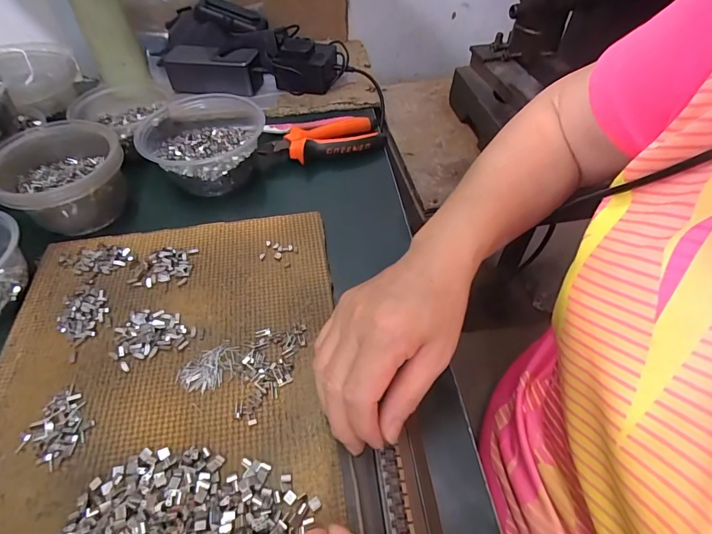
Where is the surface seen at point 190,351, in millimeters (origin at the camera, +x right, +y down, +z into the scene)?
(-131, 66, 323)

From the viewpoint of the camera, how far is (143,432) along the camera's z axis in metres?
0.286

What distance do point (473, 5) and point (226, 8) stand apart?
0.404 m

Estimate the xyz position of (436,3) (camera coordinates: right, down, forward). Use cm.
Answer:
(13.3, -43.6, 65.8)

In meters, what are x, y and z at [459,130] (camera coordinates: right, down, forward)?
(0.142, -0.188, 0.557)

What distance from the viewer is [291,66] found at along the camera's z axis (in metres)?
0.531

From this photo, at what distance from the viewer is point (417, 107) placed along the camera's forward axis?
59.7 cm

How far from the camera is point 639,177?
238mm

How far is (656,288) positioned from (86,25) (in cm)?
66.9

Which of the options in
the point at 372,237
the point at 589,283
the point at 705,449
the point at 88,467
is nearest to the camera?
the point at 705,449

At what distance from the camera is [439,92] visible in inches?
24.50

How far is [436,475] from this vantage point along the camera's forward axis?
0.279 meters

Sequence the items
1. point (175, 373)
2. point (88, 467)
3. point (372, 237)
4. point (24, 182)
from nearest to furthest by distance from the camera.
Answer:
point (88, 467), point (175, 373), point (24, 182), point (372, 237)

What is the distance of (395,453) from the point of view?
0.862 feet

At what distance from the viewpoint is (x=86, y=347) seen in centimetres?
32.8

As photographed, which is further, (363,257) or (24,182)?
(363,257)

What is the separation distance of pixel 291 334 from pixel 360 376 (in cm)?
11.0

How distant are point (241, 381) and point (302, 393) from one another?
4.7 cm

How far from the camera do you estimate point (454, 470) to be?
27.9 centimetres

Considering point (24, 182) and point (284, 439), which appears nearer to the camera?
point (284, 439)

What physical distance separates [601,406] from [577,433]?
28 mm

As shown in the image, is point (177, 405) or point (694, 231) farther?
point (177, 405)

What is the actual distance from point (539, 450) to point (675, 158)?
0.212 metres
